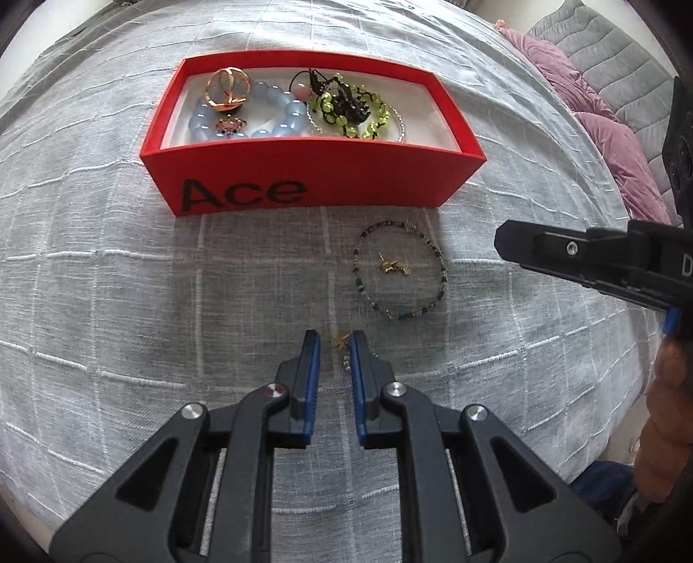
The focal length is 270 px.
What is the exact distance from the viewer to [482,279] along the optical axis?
0.17 metres

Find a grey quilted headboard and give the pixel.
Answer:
(607,56)

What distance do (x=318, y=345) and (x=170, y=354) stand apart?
80 millimetres

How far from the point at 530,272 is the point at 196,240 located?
25.4cm

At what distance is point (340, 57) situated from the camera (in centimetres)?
13.5

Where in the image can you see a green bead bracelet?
(368, 121)

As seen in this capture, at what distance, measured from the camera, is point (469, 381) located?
147mm

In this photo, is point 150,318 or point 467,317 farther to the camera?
point 467,317

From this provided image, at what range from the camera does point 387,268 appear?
0.15 m

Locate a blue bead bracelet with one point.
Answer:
(277, 126)

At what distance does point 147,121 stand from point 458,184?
240mm

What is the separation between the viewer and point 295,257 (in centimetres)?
14.5

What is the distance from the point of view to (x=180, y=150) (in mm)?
90

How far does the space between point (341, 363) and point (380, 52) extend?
34.8 cm

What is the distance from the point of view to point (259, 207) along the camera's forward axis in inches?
5.81

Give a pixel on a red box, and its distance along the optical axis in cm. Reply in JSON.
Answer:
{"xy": [312, 182], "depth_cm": 13.3}

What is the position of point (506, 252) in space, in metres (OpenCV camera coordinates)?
(0.075, -0.009, 0.101)

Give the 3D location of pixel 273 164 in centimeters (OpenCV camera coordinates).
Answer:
(-2.9, -5.0, 11.4)

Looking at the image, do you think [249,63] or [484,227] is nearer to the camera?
[249,63]

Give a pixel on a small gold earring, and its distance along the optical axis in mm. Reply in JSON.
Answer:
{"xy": [392, 266], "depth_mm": 155}

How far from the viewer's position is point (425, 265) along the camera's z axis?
0.529 ft

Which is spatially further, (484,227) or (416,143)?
(484,227)

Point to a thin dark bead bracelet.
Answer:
[438, 269]
